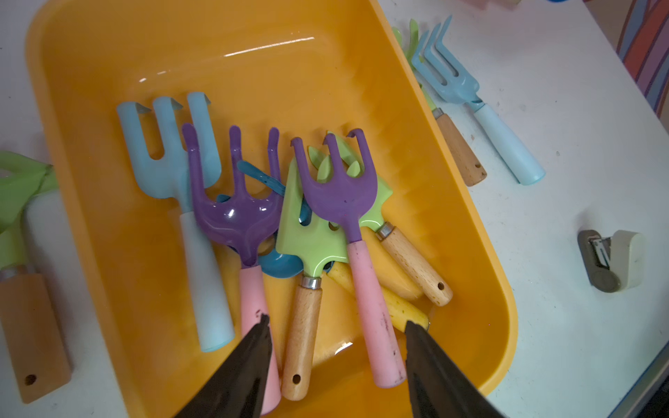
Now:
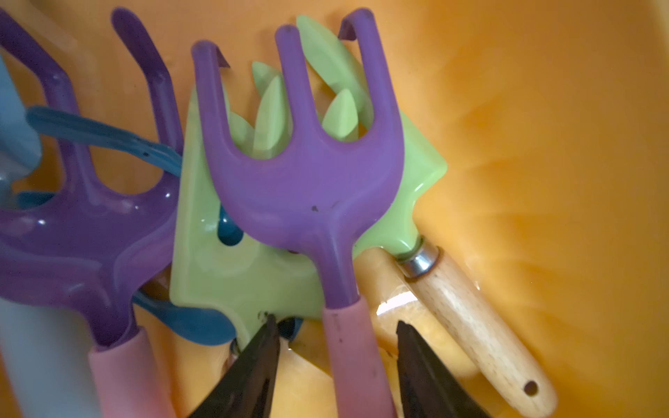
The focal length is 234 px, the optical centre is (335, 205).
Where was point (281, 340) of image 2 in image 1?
[324, 272]
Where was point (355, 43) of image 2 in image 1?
[355, 140]
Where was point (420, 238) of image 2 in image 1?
[384, 221]
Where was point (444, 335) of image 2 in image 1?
[399, 272]
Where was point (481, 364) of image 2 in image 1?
[415, 277]
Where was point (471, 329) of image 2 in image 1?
[409, 259]
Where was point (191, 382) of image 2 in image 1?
[270, 300]
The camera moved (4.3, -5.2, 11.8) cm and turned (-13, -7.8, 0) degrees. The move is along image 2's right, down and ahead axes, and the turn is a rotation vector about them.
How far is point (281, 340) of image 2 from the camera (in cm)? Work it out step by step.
In image 1: (324, 272)
Lens distortion: small, but non-square pixels can throw off triangulation
Estimated depth ~ 11.4 cm
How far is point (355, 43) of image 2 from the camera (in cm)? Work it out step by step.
In image 1: (355, 140)
Lens distortion: small, but non-square pixels can throw off triangulation
Estimated depth ~ 10.4 cm
